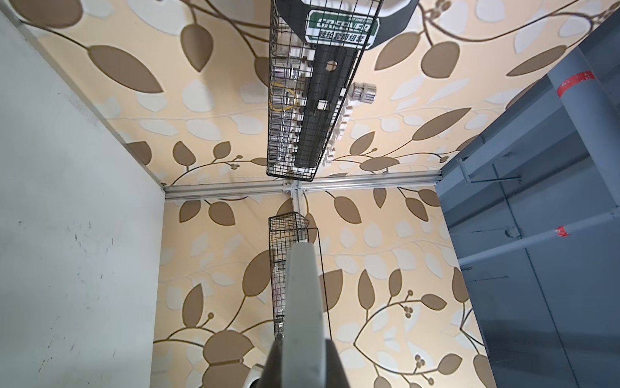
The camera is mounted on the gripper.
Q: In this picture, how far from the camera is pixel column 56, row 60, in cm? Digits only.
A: 41.9
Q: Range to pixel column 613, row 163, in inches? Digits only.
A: 56.0
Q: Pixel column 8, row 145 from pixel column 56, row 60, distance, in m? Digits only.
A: 0.184
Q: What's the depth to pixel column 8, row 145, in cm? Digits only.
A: 31.2
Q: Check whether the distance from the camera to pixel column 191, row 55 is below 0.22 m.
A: No
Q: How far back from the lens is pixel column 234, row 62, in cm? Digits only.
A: 47.3
